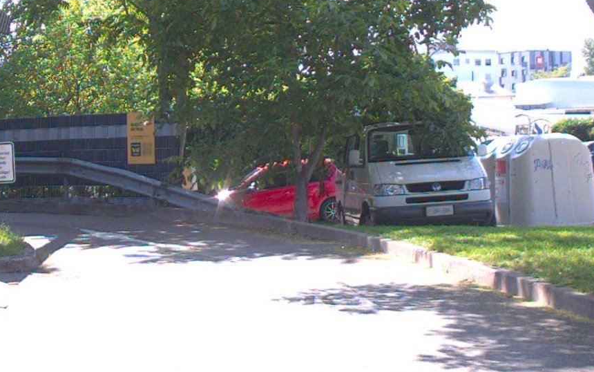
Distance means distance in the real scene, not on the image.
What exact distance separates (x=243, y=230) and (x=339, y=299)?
20.0ft

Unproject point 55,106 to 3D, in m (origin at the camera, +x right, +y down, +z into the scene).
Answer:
(-5.58, -1.74, 25.41)

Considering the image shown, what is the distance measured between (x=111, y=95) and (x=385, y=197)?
1153 cm

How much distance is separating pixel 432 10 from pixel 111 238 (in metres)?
6.21

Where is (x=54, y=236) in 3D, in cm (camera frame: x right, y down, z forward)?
(-346, 68, 1582)

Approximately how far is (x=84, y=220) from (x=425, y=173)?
5.47m

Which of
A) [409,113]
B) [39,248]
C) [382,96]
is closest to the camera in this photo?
[39,248]

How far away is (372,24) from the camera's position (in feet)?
55.7

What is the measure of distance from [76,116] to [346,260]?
13.3 meters

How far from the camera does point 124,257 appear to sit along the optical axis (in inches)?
525

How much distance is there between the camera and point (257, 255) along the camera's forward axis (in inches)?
517

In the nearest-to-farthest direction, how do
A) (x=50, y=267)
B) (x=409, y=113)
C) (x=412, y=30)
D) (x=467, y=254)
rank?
(x=467, y=254) < (x=50, y=267) < (x=409, y=113) < (x=412, y=30)

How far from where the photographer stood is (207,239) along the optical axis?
48.7 feet

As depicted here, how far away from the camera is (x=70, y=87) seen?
80.9 ft

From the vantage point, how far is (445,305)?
368 inches

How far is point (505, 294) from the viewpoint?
9.69 meters

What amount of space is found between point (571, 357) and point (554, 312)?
5.32 feet

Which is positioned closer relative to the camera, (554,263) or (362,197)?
(554,263)

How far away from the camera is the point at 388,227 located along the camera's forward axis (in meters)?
14.5

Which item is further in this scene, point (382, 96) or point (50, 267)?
point (382, 96)

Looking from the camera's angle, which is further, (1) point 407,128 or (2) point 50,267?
(1) point 407,128

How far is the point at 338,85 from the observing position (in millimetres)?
15965

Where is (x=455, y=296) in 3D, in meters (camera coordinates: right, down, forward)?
(1.35, 0.90, 9.79)
